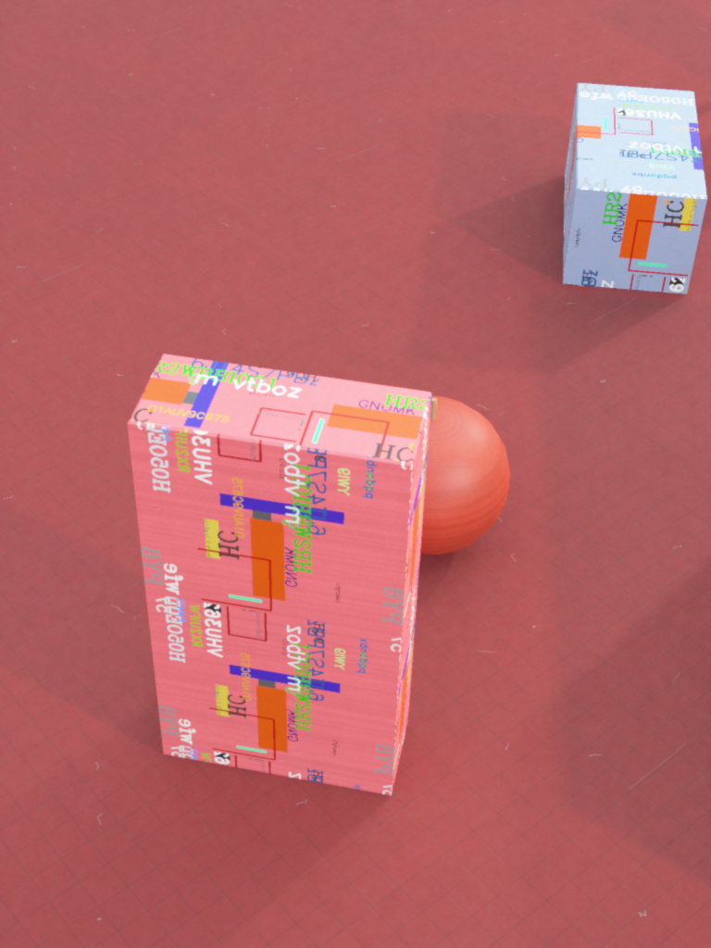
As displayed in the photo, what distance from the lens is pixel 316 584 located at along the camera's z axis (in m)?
0.48

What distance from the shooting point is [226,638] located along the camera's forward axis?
0.51m

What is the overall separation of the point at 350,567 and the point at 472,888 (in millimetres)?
137

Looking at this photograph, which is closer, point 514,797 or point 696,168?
point 514,797

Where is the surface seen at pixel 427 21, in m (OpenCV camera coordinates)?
(0.053, -0.336, 1.063)

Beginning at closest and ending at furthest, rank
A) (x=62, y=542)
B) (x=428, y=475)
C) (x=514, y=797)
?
(x=514, y=797) → (x=428, y=475) → (x=62, y=542)

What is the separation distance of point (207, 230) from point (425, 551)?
0.31 metres

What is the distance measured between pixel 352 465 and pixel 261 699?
0.12 m

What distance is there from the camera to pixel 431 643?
1.988 ft

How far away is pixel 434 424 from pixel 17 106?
0.48 meters

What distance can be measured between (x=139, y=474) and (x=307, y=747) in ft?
0.45

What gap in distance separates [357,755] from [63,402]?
0.28m

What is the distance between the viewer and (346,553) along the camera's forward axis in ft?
1.53

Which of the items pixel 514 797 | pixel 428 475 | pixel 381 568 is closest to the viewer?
pixel 381 568

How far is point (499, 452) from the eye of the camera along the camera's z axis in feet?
2.03

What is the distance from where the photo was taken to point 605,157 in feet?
2.60

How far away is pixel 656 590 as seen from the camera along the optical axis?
63.2cm

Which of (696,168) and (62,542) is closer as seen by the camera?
(62,542)

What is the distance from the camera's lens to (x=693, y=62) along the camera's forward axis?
3.354 ft

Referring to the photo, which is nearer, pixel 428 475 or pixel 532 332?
pixel 428 475

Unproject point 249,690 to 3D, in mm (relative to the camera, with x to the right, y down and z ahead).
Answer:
(-39, 79, 522)

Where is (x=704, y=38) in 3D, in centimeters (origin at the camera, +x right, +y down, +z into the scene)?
(25.7, -32.1, 105.2)

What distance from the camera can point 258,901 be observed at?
0.51 m
